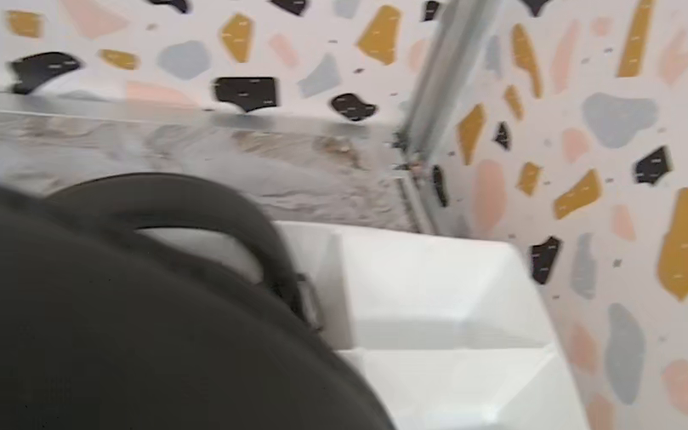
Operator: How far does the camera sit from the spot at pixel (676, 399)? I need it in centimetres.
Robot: roughly 32.2 cm
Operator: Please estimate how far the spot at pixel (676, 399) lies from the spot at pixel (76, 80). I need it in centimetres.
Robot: roughly 49.4 cm
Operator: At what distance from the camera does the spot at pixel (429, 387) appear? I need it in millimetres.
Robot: roughly 333 mm
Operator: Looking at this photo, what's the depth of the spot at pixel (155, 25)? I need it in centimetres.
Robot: roughly 48.4 cm
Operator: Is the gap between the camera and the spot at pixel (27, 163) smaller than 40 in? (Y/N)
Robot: Y
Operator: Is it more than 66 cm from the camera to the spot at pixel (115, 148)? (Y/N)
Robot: N
